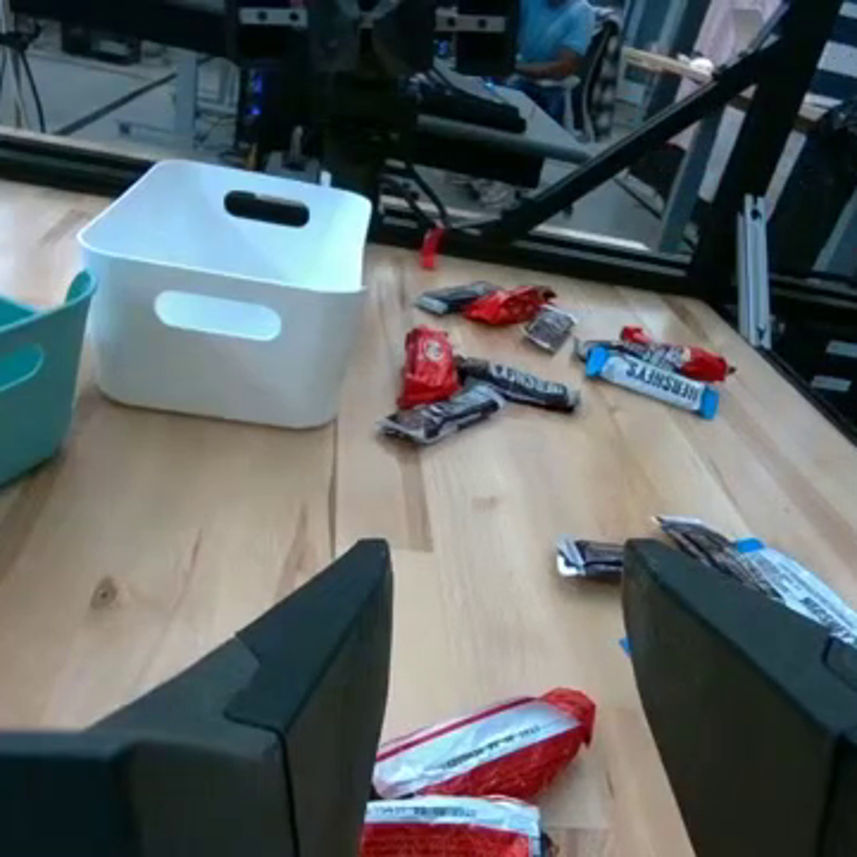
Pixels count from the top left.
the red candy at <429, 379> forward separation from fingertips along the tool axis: 0.331 m
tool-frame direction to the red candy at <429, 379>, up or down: down
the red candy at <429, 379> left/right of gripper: left
